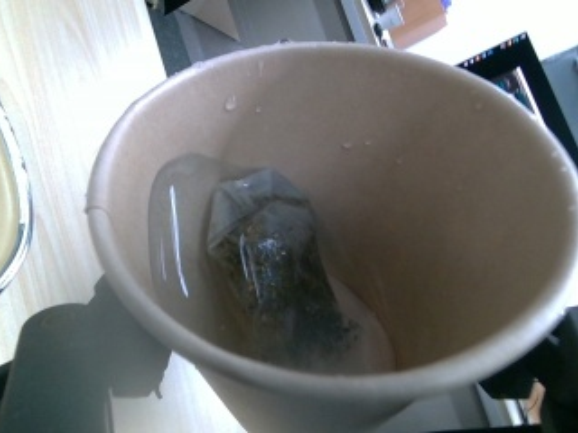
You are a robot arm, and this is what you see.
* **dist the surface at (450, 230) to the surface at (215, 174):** 62 millimeters
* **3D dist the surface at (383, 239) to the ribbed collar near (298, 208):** not in view
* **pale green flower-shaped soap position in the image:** not in view
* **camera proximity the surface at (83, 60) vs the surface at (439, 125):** the surface at (439, 125)
